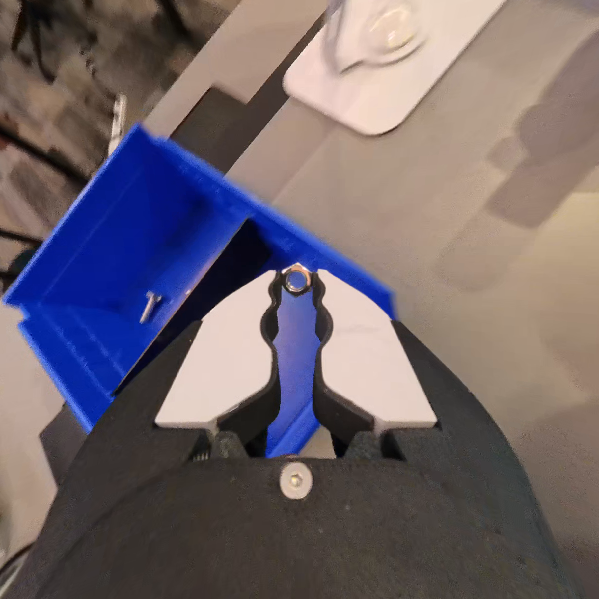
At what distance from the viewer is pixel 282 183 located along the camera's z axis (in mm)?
314

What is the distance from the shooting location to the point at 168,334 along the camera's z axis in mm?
237

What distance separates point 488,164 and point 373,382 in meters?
0.292

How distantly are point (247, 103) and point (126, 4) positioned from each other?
2.446 metres

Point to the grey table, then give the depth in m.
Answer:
(461,287), 0.246 m

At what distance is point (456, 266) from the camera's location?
0.821 feet

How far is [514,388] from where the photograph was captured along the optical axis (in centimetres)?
22.3

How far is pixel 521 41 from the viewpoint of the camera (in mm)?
269

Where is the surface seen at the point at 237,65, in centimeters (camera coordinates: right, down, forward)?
(-8.6, -32.5, 36.3)

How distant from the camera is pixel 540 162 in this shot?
24.7cm

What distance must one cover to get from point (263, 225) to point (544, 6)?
371 mm

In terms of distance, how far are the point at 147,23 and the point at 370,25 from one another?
7.272 feet

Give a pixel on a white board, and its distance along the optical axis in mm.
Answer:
[375, 92], 298 mm

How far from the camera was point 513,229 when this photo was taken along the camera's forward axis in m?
0.243

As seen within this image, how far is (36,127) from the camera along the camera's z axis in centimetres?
173.8

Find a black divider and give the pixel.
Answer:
[222,280]

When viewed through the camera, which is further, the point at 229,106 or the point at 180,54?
the point at 180,54

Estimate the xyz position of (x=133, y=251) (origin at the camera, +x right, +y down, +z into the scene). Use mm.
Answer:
(-199, -58, 316)

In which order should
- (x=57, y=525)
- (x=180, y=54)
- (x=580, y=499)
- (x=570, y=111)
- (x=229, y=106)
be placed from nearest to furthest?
1. (x=57, y=525)
2. (x=580, y=499)
3. (x=570, y=111)
4. (x=229, y=106)
5. (x=180, y=54)

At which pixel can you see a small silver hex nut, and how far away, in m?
(296,282), 0.140 m

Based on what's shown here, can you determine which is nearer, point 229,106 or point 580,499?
point 580,499

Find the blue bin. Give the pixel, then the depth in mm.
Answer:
(126, 253), 310 mm
